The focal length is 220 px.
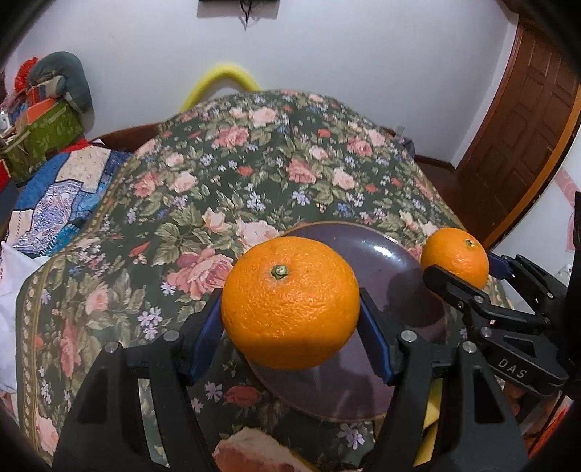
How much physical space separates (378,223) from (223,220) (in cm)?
19.7

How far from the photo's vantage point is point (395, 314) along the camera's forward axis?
0.19m

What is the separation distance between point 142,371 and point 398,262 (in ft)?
0.77

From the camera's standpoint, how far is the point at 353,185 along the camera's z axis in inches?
13.35

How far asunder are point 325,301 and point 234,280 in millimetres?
42

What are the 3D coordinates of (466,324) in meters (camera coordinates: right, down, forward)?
(0.100, 0.052, 0.091)

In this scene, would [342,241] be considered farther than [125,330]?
Yes

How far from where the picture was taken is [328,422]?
12.4 cm

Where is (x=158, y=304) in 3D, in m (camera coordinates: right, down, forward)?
(-0.112, 0.059, 0.157)

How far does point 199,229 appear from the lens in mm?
227

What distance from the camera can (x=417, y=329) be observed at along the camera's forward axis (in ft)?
0.57

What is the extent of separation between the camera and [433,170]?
5.714 ft

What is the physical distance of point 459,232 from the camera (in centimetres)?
13.7

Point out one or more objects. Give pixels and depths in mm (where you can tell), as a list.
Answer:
- floral bedspread (254, 152): 337 mm
- dark purple plate (384, 261): 220 mm
- wooden door (523, 120)
- patchwork quilt (61, 196)

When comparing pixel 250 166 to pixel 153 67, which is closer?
pixel 250 166

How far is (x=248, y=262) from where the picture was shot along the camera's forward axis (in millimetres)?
101

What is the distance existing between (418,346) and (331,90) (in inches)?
56.67

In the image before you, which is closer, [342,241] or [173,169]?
[342,241]
